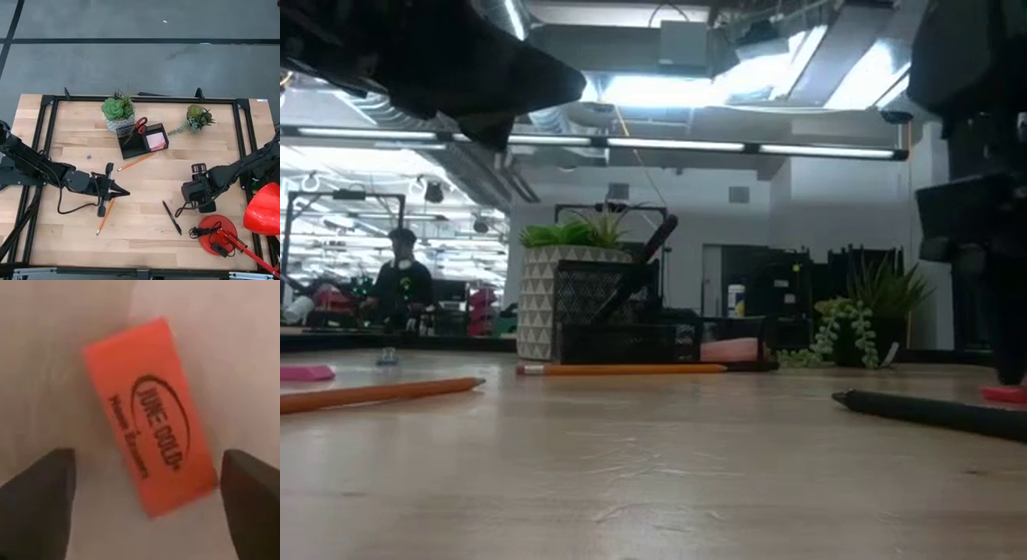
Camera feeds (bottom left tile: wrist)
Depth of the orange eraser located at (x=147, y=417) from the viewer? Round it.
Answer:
approx. 10 cm
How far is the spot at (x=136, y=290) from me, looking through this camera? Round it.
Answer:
approx. 10 cm
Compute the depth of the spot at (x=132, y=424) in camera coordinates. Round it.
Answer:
approx. 10 cm
